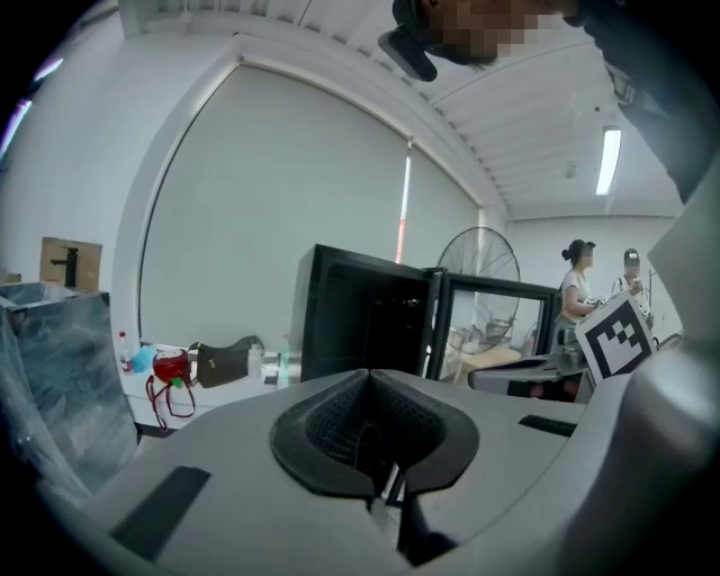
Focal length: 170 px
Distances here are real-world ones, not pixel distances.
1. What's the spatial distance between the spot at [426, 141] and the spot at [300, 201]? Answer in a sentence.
The direct distance between the spot at [426, 141] and the spot at [300, 201] works out to 1689 mm.
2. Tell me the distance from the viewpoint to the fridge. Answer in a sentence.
The scene depth at the fridge is 787 mm.
